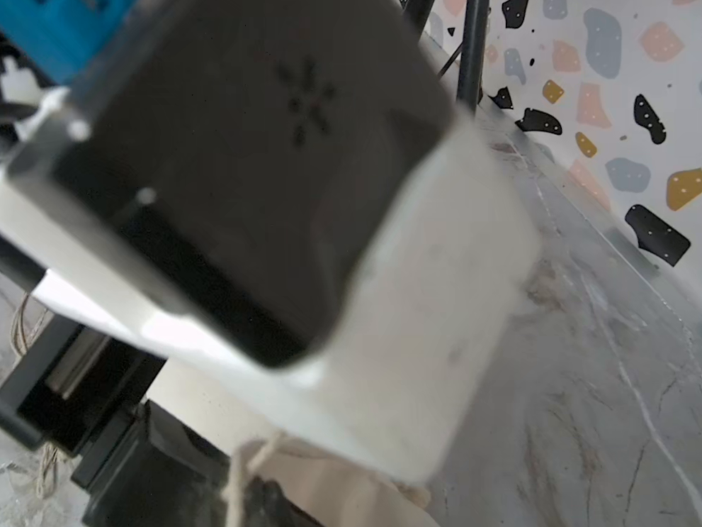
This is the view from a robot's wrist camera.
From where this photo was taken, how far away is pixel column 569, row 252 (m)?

Around 0.499 m

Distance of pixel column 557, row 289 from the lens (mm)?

Around 477 mm

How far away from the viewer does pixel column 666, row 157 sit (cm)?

Around 49.5 cm

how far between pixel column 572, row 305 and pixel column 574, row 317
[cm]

Around 1.1 cm

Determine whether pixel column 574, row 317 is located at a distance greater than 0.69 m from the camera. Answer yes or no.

No

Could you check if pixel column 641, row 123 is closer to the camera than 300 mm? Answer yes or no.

No

